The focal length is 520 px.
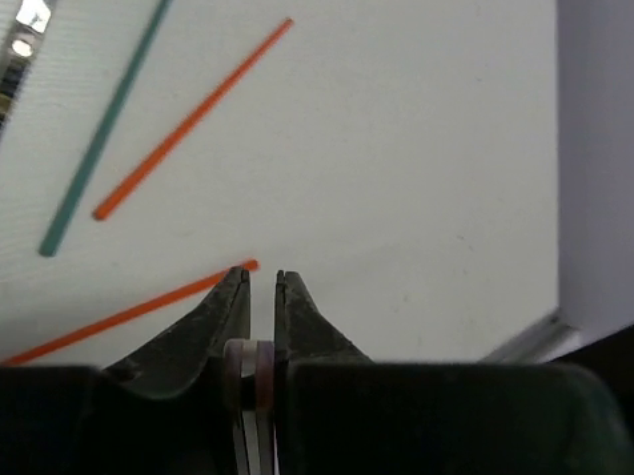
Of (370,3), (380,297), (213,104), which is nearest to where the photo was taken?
(213,104)

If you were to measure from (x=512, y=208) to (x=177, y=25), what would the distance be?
0.443m

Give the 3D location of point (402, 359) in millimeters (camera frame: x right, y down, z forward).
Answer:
(78, 111, 486)

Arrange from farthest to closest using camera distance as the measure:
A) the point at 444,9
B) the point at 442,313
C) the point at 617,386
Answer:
the point at 442,313 > the point at 444,9 > the point at 617,386

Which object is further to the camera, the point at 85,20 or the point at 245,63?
the point at 245,63

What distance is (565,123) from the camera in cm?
72.1

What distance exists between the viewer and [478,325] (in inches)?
22.73

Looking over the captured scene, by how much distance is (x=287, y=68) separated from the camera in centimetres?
35.7

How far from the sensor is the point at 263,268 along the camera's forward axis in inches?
14.16

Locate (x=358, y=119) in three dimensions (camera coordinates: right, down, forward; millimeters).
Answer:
(33, -94, 414)

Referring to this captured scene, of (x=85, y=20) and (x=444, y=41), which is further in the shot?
(x=444, y=41)

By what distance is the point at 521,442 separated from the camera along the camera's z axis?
3.2 centimetres

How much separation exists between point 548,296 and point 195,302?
1.749ft

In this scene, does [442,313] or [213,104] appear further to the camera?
[442,313]

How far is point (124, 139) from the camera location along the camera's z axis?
0.281m

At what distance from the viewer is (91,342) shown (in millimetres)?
279

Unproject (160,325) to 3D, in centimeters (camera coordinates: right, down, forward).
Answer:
(-9.4, 5.2, 30.8)

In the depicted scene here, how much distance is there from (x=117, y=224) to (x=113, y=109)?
63 mm

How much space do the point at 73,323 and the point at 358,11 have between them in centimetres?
30.4

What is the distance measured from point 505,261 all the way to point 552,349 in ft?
0.623

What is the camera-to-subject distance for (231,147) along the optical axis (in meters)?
0.332

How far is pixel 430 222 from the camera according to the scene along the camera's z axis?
0.495 metres

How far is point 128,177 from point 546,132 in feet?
1.781
